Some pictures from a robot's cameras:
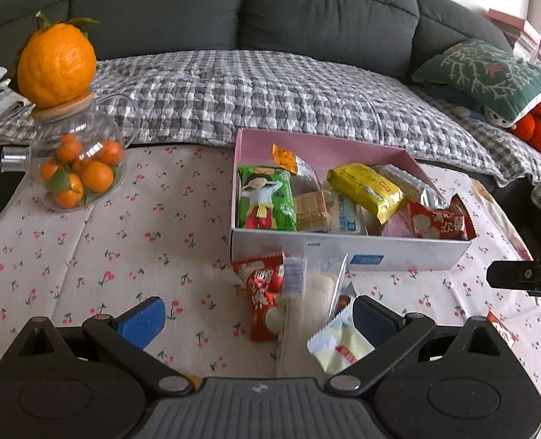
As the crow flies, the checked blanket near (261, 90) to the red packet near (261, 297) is thirty-four centimetres.
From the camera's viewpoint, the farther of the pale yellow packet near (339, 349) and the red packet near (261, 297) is the red packet.
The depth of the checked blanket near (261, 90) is forty-two centimetres.
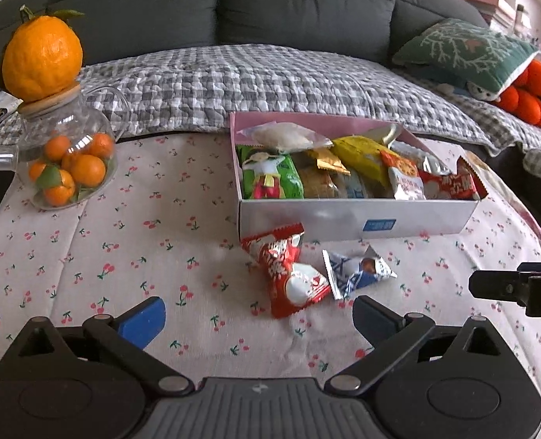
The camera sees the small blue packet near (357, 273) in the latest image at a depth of twenty-one centimetres.
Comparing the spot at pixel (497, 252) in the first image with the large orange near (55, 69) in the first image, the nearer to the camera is the large orange near (55, 69) in the first image.
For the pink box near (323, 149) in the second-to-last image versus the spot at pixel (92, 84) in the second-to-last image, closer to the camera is the pink box near (323, 149) in the second-to-last image.
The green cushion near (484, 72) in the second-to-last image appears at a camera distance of fifty-six centimetres.
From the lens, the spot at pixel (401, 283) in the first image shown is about twenty-six centimetres away.
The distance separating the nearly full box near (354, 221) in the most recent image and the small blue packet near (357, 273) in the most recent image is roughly five centimetres.
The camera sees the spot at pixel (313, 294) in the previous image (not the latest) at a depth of twenty centimetres.
